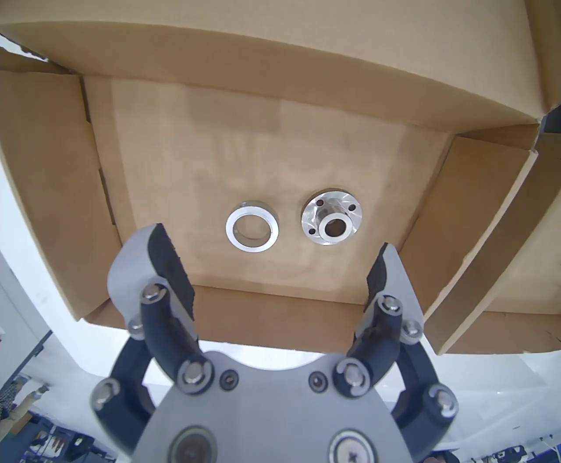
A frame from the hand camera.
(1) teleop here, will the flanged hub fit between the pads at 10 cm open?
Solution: Yep.
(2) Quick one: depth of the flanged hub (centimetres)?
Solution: 17.7 cm.
